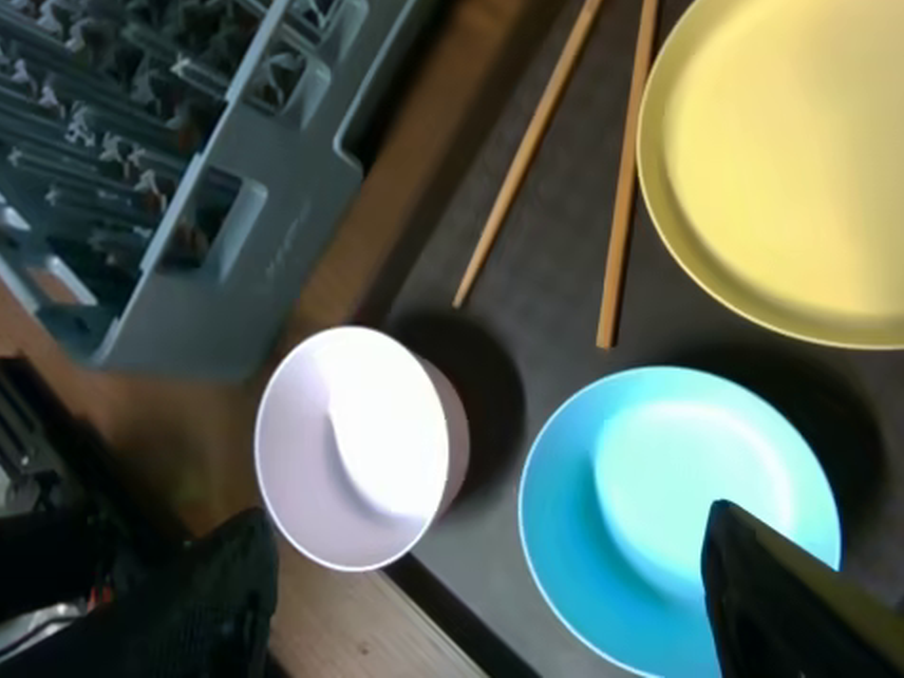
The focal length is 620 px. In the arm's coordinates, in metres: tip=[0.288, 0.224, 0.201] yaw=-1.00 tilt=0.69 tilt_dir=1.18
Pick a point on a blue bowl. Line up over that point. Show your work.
Blue bowl: at (654, 489)
Going straight down, the gripper lands at: (673, 462)
Error right in the image ≈ -0.009 m
Error up in the image ≈ -0.012 m
Image right, in the arm's axes = (cos(yaw), sin(yaw)) = (cos(-1.00), sin(-1.00)) = (0.540, -0.841)
Image up, in the arm's axes = (-sin(yaw), cos(yaw)) = (0.841, 0.540)
Move = error right × image right + error up × image up = -0.009 × (0.540, -0.841) + (-0.012) × (0.841, 0.540) = (-0.015, 0.001) m
Goal = tip + move = (0.288, 0.224) + (-0.015, 0.001) = (0.273, 0.225) m
Distance to move = √((-0.015)² + 0.001²) = 0.015 m
Lined up before the move (within 0.02 m)? 0.015 < 0.02, so yes
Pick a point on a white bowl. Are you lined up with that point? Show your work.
White bowl: at (359, 445)
Going straight down, the gripper lands at: (673, 462)
Error right in the image ≈ -0.175 m
Error up in the image ≈ 0.003 m
Image right, in the arm's axes = (cos(yaw), sin(yaw)) = (cos(-1.00), sin(-1.00)) = (0.540, -0.841)
Image up, in the arm's axes = (-sin(yaw), cos(yaw)) = (0.841, 0.540)
Move = error right × image right + error up × image up = -0.175 × (0.540, -0.841) + 0.003 × (0.841, 0.540) = (-0.092, 0.149) m
Goal = tip + move = (0.288, 0.224) + (-0.092, 0.149) = (0.196, 0.373) m
Distance to move = √((-0.092)² + 0.149²) = 0.175 m
Lined up (within 0.02 m)? 0.175 ≥ 0.02, so no
